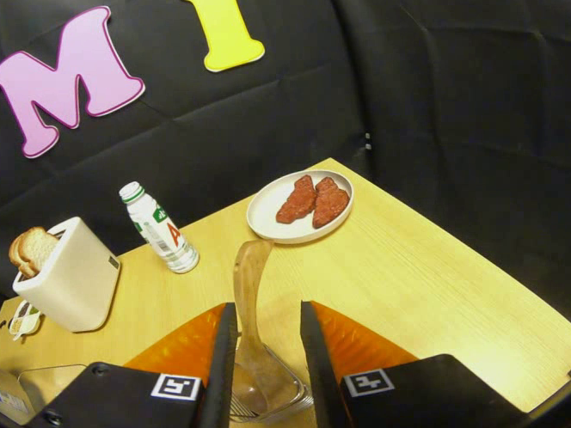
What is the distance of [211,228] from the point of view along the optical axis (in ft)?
1.907

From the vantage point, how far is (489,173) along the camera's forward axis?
0.568 m

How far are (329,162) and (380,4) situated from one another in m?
0.533

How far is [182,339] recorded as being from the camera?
0.108m

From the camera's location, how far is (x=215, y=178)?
0.711 m

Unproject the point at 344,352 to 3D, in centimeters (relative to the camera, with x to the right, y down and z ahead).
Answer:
(2.4, 6.4, 9.8)

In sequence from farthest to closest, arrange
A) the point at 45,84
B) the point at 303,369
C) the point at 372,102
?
the point at 372,102
the point at 45,84
the point at 303,369

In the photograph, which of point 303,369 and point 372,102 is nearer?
point 303,369

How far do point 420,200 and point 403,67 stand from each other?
1.510ft

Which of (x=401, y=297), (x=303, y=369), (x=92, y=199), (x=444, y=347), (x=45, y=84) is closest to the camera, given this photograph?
(x=444, y=347)

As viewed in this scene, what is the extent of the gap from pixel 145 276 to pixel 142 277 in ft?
0.034

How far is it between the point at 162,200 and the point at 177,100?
0.295 meters

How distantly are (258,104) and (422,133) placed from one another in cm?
46.5

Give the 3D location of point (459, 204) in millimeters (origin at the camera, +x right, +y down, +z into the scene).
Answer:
(507, -14, 697)

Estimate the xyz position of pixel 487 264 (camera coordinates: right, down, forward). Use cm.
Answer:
(26.0, 8.2, 28.6)

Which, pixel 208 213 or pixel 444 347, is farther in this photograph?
pixel 208 213

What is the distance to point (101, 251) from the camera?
1.617 feet

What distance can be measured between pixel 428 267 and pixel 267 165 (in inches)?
21.62

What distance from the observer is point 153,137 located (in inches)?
23.35

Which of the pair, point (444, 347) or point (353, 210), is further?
point (353, 210)

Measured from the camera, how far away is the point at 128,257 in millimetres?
576

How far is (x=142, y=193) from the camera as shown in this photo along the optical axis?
400 millimetres

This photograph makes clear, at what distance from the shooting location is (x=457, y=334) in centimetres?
23.3
